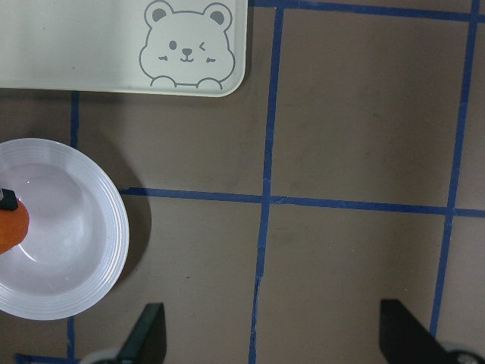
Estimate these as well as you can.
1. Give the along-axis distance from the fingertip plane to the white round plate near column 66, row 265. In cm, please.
28.3 centimetres.
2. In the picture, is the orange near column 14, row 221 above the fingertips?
Yes.
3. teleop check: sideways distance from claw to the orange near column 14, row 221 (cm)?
Left 25.4 centimetres.
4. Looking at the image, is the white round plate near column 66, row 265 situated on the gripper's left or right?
Left.
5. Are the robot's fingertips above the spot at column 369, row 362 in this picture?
Yes.
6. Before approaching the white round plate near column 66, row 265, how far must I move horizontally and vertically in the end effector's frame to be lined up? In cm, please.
Left 24.1 centimetres / down 7.4 centimetres.
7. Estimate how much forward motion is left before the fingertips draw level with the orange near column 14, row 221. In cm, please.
20.7 centimetres.
